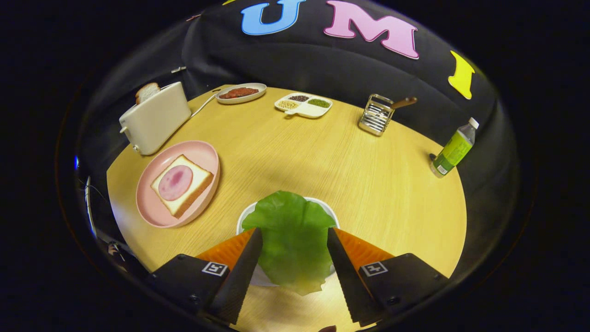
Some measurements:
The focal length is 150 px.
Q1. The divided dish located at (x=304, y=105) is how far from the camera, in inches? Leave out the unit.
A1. 16.0

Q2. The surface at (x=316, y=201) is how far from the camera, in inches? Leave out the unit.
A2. 8.6

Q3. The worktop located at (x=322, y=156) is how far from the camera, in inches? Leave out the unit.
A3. 11.6

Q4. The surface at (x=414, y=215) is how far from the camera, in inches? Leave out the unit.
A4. 8.3

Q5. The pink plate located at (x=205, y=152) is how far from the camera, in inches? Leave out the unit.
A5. 10.2

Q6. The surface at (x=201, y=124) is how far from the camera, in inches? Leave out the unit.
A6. 14.1

